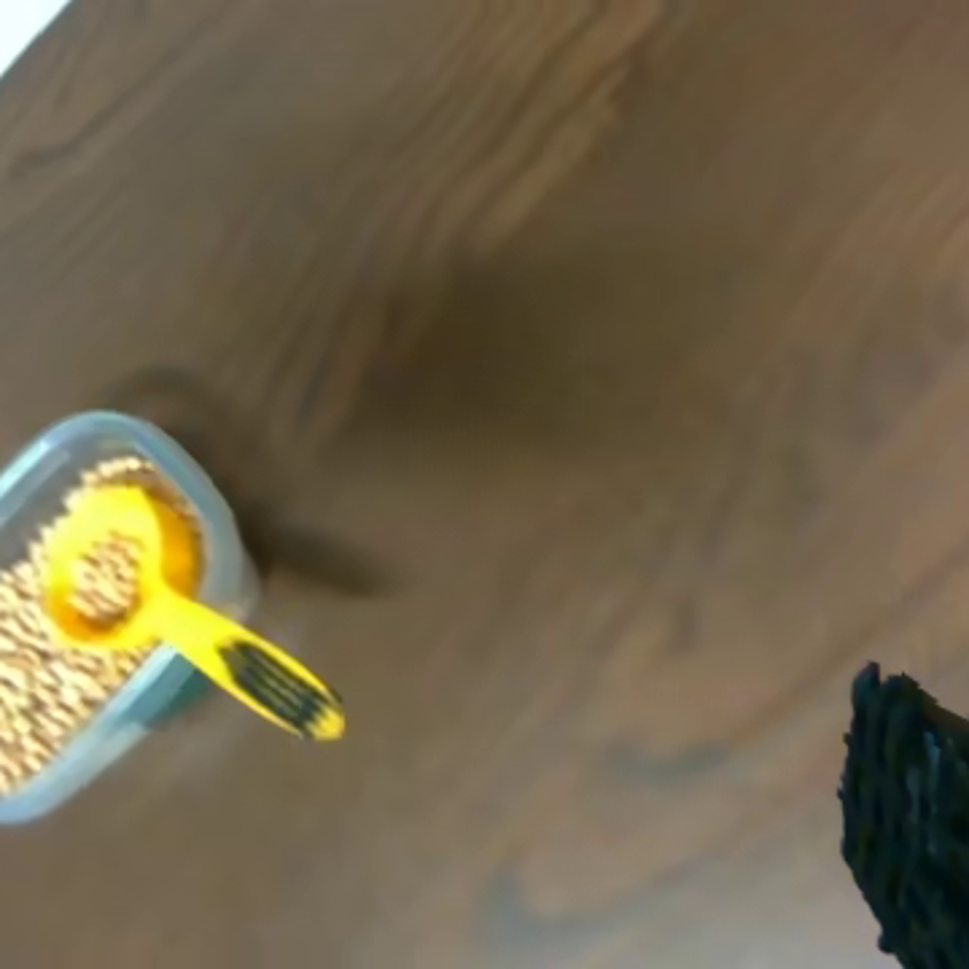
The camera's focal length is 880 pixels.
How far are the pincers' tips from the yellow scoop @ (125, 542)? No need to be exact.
12 in

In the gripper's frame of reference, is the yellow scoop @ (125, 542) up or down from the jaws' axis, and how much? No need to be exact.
down 4 in

